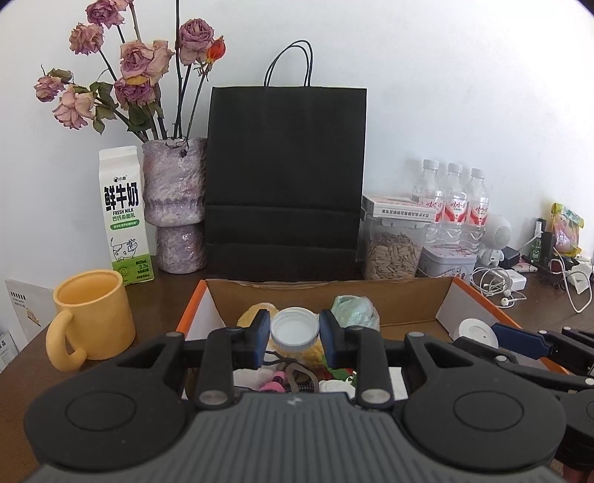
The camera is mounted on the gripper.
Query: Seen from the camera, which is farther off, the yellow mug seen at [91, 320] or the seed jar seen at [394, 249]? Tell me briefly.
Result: The seed jar.
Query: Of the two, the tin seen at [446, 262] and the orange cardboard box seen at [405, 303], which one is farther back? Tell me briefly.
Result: Farther: the tin
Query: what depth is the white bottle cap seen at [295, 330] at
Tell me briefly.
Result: Estimated at 13.9 cm.
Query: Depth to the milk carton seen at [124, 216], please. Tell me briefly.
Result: Its depth is about 38.7 cm.
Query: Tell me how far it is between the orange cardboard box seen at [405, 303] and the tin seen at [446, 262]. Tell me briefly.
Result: Roughly 16.9 cm in a straight line.
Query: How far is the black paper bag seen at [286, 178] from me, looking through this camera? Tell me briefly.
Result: About 42.7 cm.
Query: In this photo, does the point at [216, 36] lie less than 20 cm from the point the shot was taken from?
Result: no
